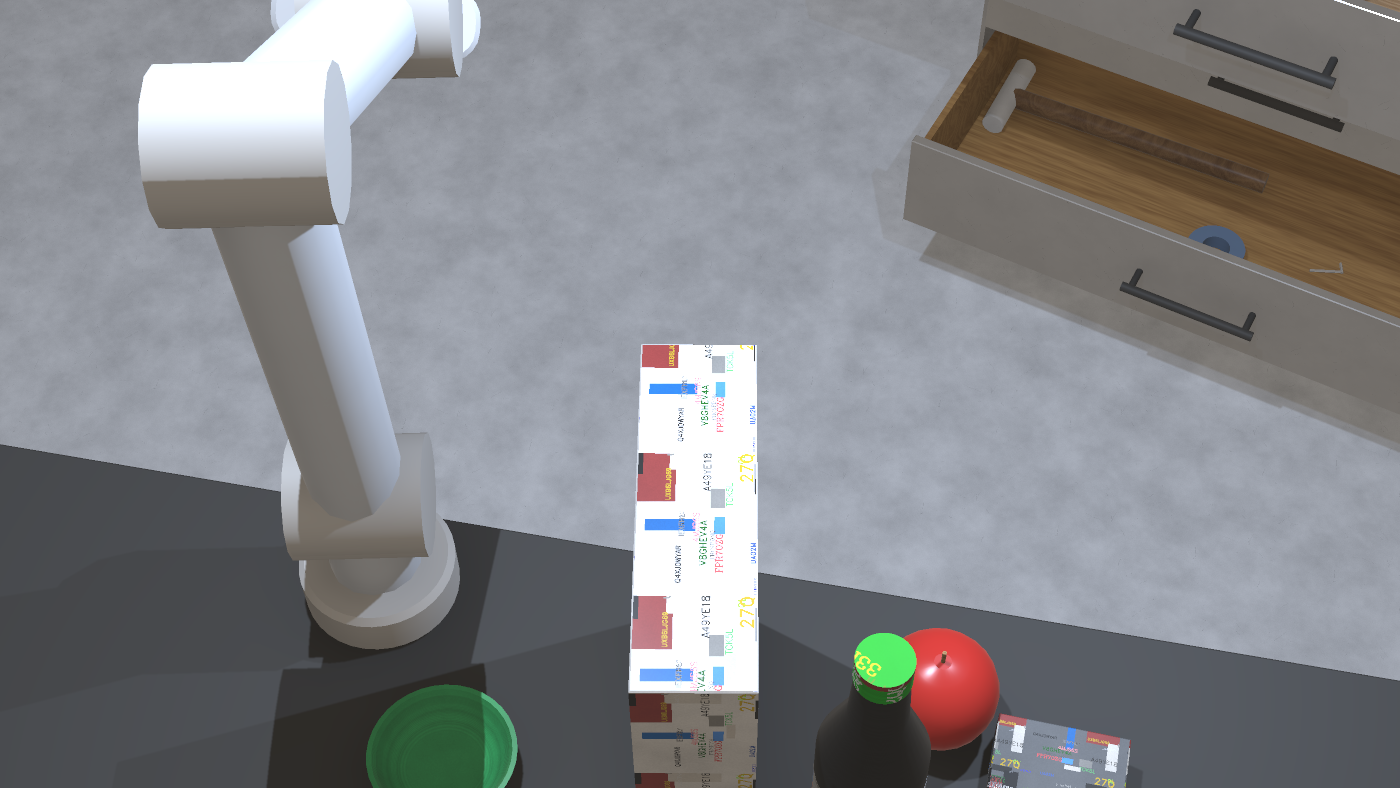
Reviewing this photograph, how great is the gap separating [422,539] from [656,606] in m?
0.263

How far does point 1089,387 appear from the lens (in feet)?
7.919

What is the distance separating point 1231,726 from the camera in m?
1.203

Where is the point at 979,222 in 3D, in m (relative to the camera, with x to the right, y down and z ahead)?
(0.322, -0.198, 2.315)

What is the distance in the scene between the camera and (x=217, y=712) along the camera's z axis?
121.3 cm

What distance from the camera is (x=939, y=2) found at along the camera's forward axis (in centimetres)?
281.5

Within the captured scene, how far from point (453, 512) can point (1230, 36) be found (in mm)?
1010

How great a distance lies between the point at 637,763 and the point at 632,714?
5.1 centimetres

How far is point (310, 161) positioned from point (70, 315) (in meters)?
1.739

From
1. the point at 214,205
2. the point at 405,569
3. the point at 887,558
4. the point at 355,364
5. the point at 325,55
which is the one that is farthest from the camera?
the point at 887,558

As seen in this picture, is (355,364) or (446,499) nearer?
(355,364)

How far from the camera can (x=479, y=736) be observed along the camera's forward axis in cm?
119.6

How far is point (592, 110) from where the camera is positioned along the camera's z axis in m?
2.695

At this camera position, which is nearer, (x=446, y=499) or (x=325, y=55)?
(x=325, y=55)

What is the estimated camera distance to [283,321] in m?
0.970

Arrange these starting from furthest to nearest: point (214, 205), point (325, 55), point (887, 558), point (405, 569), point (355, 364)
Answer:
point (887, 558) > point (405, 569) > point (355, 364) > point (325, 55) > point (214, 205)

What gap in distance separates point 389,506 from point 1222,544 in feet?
4.505

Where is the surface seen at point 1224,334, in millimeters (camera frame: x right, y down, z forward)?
(587, -67, 2248)

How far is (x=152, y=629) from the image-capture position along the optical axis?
4.093ft

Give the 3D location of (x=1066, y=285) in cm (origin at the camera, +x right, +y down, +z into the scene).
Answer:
(45.7, -13.5, 250.8)

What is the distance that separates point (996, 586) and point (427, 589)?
1.145 metres

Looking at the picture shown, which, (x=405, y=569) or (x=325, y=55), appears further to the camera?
(x=405, y=569)

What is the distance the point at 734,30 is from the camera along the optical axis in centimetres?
278.5
